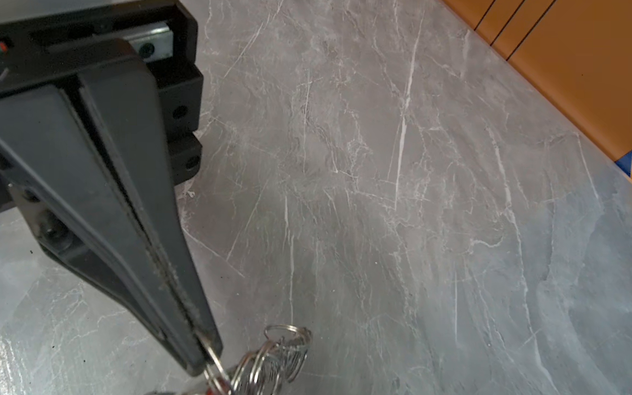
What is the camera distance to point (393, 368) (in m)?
0.31

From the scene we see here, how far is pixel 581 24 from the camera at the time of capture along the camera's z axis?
55.5 centimetres

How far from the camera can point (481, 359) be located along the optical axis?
33.5 cm

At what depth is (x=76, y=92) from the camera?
0.10 metres

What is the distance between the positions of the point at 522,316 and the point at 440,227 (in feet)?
0.34

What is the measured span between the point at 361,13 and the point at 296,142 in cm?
27.3

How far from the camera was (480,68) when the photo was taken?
0.57m

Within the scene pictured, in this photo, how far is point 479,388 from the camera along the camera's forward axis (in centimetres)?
32.0

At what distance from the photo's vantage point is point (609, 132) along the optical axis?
568 mm

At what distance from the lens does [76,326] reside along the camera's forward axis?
0.25 m

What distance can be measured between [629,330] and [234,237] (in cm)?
38.9

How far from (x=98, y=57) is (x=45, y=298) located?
234 millimetres

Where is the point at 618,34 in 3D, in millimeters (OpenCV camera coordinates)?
(371, -190, 531)

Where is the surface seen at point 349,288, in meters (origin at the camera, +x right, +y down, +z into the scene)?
(0.028, 0.076, 0.333)

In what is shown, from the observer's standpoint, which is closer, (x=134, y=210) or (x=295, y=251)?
(x=134, y=210)

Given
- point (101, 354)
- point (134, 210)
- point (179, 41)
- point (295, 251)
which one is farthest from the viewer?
point (295, 251)

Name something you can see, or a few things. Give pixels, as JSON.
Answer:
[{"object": "silver keyring", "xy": [218, 372]}]

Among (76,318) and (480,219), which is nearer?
(76,318)
